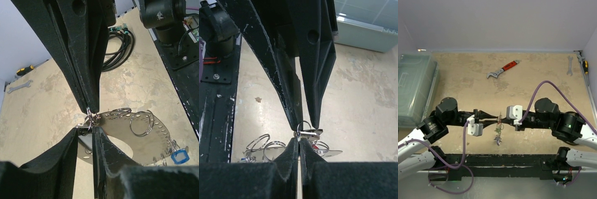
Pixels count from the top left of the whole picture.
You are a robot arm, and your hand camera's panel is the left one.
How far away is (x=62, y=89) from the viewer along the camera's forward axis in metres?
0.632

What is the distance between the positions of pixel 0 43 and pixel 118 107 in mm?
609

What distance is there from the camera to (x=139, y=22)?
0.585 meters

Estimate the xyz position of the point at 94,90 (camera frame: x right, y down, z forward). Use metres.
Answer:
(-0.004, -0.007, 0.139)

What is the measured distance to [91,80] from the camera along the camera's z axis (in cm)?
13.4

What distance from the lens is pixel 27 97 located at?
2.392 ft

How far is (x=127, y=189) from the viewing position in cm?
3.1

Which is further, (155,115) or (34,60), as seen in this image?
(34,60)

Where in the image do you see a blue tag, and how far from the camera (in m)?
(180,157), 0.338 m

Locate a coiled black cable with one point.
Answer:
[119,45]

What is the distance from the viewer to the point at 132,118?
160 mm

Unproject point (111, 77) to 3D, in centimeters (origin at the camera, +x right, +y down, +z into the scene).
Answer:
(3.5, -6.6, 53.4)

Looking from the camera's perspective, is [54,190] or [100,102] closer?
[54,190]

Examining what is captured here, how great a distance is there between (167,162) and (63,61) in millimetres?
308

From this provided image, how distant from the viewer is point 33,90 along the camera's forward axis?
73.3 cm

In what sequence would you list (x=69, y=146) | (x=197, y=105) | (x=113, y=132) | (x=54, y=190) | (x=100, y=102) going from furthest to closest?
(x=100, y=102) > (x=197, y=105) > (x=113, y=132) > (x=69, y=146) > (x=54, y=190)

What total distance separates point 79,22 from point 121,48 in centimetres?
45.8

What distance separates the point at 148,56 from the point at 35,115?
436 mm

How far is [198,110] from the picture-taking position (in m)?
0.361

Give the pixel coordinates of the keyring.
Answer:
[142, 135]
